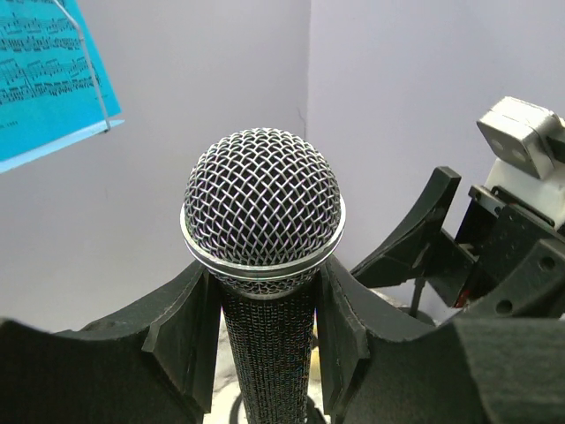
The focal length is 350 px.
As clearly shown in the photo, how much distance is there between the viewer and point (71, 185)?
56.6 centimetres

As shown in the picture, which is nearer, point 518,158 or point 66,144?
point 518,158

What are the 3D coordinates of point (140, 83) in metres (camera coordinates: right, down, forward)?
(-0.251, -0.230, 0.595)

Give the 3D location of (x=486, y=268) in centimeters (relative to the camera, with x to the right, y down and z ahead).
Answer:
(13.9, 3.6, 23.6)

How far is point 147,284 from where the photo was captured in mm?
732

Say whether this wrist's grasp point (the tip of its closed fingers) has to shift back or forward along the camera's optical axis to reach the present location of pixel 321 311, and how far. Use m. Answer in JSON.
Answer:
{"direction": "back", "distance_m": 0.022}

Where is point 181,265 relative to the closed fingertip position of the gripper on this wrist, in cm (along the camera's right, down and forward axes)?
(-22.8, 9.2, 62.9)

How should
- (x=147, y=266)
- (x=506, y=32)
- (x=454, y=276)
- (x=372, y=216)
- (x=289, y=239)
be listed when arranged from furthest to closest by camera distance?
(x=372, y=216) → (x=147, y=266) → (x=506, y=32) → (x=454, y=276) → (x=289, y=239)

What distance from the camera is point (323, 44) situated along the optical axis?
2.718ft

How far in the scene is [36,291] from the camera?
580mm

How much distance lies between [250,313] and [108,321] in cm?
5.5

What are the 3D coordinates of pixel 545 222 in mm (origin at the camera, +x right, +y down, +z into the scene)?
(158, 4, 208)

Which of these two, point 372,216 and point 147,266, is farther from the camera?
point 372,216

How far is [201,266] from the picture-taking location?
120 millimetres

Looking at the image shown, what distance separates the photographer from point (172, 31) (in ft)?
1.988

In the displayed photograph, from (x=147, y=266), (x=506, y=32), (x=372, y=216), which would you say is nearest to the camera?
(x=506, y=32)

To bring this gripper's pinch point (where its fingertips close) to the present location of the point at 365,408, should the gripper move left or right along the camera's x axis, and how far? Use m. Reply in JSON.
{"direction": "right", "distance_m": 0.023}

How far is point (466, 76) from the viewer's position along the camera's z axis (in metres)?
0.630

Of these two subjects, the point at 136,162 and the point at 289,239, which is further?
the point at 136,162

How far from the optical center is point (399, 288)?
0.857 m

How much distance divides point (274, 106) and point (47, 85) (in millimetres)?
572

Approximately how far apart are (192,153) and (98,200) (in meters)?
0.202

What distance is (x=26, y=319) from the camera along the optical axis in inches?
23.00

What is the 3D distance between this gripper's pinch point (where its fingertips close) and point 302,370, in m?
0.053

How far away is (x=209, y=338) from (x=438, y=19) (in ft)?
2.392

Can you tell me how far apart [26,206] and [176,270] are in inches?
12.57

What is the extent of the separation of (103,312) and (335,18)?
2.645ft
